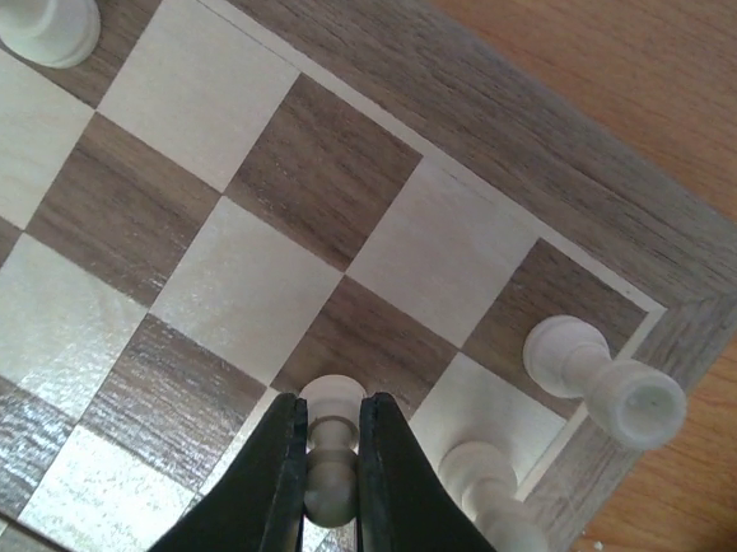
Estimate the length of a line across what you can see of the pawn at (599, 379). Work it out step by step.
Real size ~ 3.3 cm
Edge pixels: (529, 333), (678, 432)
Size in pixels = sqrt((678 - 529)**2 + (432 - 333)**2) = 179 px
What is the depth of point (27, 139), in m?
0.101
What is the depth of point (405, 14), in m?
0.100
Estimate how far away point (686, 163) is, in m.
0.130
